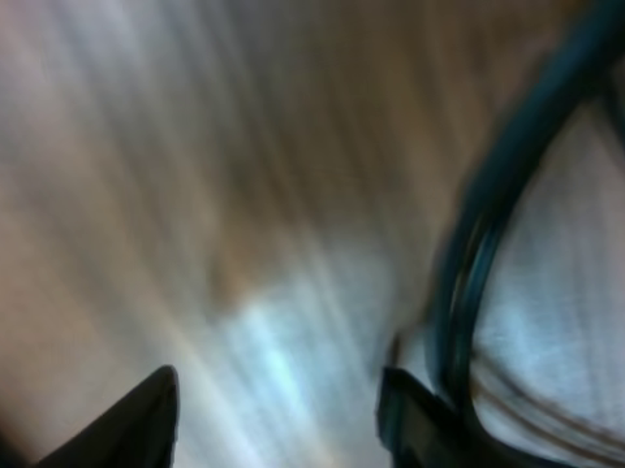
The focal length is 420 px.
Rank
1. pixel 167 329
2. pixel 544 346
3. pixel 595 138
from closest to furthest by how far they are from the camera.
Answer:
1. pixel 595 138
2. pixel 544 346
3. pixel 167 329

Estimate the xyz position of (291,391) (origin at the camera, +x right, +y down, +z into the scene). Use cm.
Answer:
(-0.7, 4.7, 12.6)

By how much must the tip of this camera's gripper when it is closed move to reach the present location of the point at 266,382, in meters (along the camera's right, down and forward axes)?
(-0.008, 0.011, 0.032)

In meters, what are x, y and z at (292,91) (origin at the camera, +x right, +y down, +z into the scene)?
(-0.004, -0.030, 0.088)

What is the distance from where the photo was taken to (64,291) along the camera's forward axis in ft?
0.430

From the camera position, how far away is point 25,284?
13.4cm

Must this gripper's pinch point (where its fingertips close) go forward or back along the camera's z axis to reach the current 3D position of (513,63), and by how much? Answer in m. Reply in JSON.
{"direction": "back", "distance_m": 0.017}

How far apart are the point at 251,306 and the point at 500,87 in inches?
3.07

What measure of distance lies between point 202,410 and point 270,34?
118 millimetres

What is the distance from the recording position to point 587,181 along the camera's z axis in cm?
8.3

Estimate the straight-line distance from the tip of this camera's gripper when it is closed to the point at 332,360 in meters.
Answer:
0.025

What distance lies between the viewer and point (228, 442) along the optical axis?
14.4 cm

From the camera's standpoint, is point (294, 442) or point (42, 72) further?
point (294, 442)

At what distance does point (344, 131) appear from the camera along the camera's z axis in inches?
3.51

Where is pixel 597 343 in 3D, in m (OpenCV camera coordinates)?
(0.063, 0.024, 0.097)

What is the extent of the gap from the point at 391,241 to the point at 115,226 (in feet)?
0.246

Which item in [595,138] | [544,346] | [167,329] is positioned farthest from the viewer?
[167,329]

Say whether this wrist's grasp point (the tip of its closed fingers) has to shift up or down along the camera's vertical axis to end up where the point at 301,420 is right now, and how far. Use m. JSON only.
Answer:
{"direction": "down", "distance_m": 0.023}

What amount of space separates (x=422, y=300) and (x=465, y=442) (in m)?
0.042

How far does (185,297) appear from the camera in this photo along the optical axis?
0.120 m

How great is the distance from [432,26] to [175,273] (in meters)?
0.087

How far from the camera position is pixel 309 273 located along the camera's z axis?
10.6cm

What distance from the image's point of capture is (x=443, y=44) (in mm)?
78

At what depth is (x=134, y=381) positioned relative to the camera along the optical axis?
0.142 m

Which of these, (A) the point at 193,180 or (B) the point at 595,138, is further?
(A) the point at 193,180

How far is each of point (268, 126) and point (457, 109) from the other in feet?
0.127
